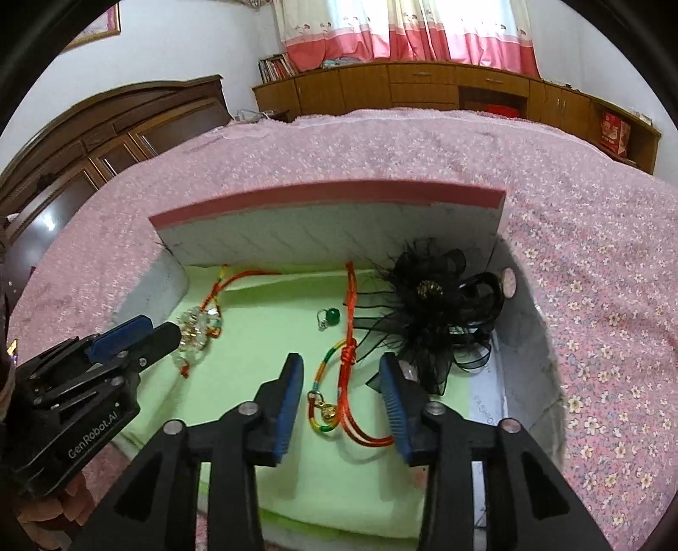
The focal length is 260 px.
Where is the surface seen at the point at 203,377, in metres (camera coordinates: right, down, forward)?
(-0.096, 0.058, 0.159)

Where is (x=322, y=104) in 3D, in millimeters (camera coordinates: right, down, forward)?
(-138, -1506, 1664)

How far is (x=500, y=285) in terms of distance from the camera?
0.393 feet

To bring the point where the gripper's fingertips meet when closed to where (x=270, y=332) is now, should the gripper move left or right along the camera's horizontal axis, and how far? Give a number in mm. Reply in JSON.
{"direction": "left", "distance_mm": 50}

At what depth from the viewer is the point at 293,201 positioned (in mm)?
149

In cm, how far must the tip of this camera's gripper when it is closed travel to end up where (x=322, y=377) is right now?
2.5

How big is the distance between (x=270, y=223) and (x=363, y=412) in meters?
0.131

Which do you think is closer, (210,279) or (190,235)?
(190,235)

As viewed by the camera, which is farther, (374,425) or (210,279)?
(210,279)

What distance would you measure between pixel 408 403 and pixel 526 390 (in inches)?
2.64

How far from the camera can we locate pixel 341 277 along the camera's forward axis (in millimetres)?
178

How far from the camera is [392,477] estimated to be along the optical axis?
101 millimetres

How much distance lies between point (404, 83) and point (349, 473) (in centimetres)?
214.6

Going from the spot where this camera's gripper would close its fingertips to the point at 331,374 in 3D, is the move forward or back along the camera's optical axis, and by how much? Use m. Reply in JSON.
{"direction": "forward", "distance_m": 0.019}

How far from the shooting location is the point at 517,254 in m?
0.118

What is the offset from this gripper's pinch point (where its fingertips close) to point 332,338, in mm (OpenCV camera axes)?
(-6, -8, 37)

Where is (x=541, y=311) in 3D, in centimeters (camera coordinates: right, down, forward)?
(9.4, 0.8, 9.5)

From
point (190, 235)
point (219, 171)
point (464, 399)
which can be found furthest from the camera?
point (219, 171)

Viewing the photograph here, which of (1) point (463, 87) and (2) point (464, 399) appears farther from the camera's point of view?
(1) point (463, 87)

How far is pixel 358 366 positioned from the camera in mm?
149

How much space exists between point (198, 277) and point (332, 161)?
249 mm

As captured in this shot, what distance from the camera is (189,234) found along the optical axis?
0.188 meters

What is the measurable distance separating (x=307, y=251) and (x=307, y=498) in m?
0.154

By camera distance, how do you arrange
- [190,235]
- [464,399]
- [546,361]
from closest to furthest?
[546,361]
[464,399]
[190,235]

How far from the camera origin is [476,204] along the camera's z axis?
0.388 ft

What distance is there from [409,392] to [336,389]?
0.206ft

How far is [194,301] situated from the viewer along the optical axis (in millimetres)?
219
